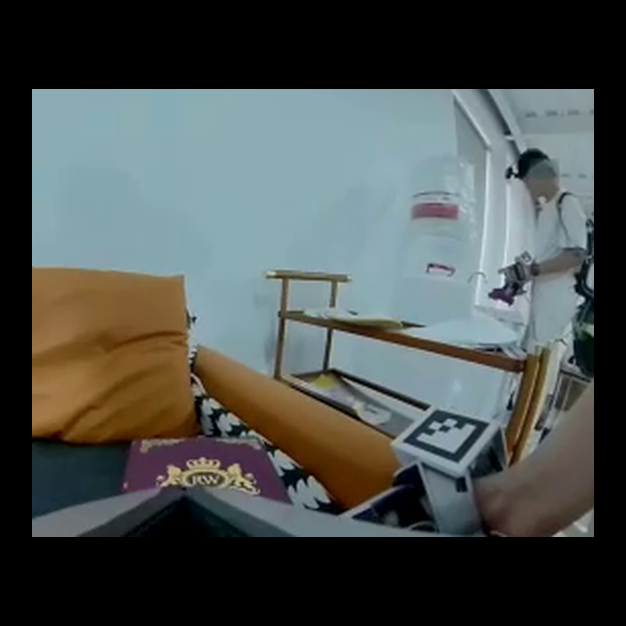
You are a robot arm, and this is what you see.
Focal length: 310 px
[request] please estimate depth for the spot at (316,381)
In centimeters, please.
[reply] 104.3
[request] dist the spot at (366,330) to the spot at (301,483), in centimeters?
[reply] 42.0
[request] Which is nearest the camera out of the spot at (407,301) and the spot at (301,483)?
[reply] spot at (301,483)
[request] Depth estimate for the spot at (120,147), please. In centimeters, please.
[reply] 65.3
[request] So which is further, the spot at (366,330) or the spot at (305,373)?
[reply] spot at (305,373)
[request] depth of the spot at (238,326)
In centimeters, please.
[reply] 100.7
